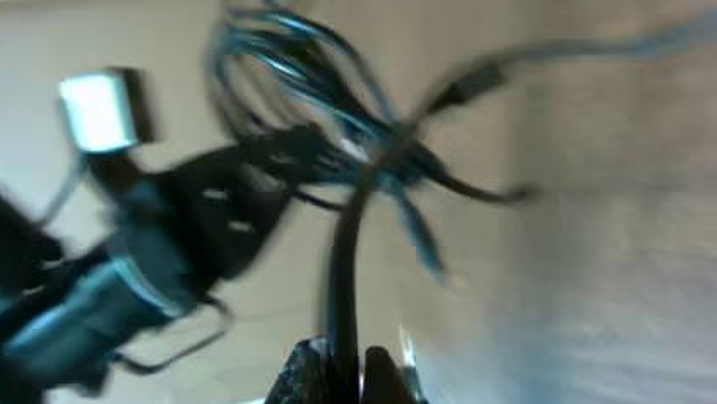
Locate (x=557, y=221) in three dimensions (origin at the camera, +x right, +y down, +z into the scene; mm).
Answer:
(125, 12, 351)

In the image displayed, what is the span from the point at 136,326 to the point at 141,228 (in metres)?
0.064

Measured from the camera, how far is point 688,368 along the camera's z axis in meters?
0.263

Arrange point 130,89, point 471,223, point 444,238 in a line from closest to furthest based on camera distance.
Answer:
point 130,89
point 471,223
point 444,238

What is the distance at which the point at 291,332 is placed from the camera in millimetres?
1028

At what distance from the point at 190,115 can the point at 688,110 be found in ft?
2.866

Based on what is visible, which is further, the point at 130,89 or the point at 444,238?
the point at 444,238

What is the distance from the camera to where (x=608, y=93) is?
269mm

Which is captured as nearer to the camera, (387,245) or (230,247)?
(230,247)

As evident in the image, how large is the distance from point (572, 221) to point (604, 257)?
0.103 ft

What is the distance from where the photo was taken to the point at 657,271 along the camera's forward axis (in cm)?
26.7

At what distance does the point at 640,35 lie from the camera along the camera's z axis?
237 millimetres

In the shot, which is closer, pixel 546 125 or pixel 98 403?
pixel 546 125

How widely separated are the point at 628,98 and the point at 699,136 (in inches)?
1.69

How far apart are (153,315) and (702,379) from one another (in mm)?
267

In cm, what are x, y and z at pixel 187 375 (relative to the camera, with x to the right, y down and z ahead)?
(-30.0, 30.3, 99.0)

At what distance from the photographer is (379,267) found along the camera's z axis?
41.55 inches

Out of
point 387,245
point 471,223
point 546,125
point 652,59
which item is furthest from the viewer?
point 387,245

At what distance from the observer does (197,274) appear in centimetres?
27.8

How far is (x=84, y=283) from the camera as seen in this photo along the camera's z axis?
28.7 centimetres

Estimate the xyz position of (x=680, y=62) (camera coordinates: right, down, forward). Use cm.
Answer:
(12.9, -5.6, 21.9)

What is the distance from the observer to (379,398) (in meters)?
0.073

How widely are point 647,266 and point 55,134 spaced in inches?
36.19
